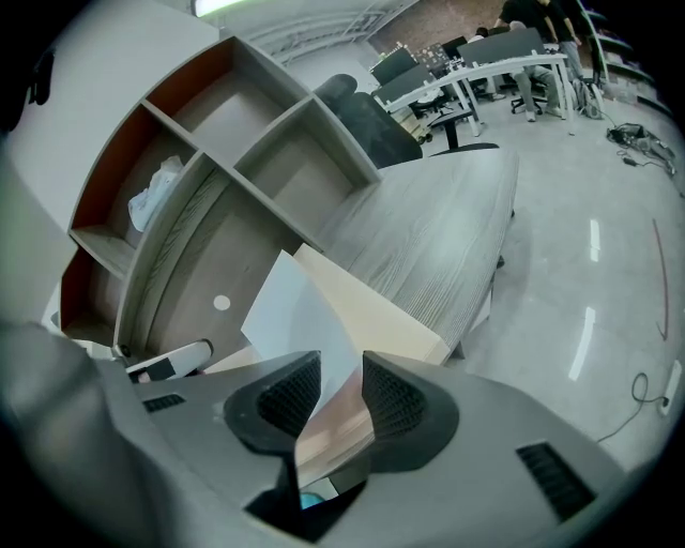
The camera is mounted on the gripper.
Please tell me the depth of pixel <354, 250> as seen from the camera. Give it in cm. 31.1 centimeters from the camera.
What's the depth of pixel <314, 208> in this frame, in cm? Roughly 47.0 centimeters.
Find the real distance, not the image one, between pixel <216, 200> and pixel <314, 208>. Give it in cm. roughly 27.3 centimeters
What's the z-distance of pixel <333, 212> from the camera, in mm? Approximately 494 millimeters.
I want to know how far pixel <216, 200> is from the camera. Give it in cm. It's about 33.1 centimeters away.
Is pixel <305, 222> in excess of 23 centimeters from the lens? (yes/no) Yes
